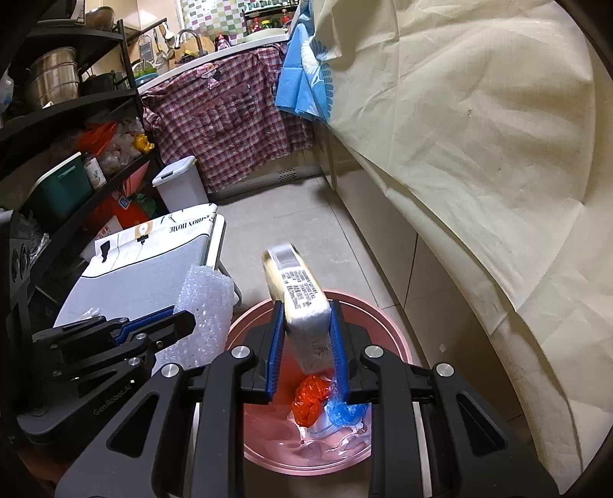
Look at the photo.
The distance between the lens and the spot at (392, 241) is 46 centimetres.
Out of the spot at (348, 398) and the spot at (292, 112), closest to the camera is the spot at (348, 398).
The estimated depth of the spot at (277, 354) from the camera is 8 centimetres.
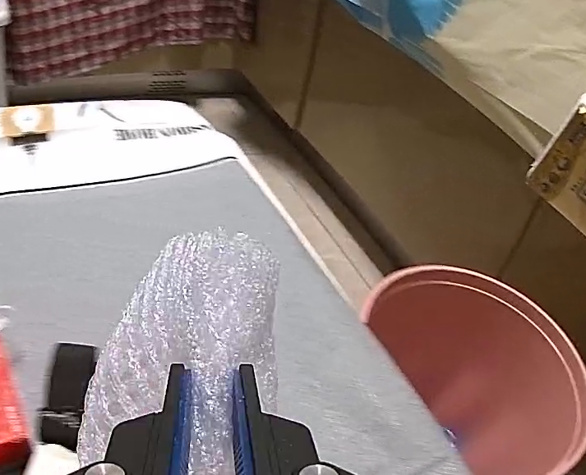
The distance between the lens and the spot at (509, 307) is 51 centimetres.
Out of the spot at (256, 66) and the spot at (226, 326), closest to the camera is the spot at (226, 326).
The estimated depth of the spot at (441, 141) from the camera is 73 centimetres.
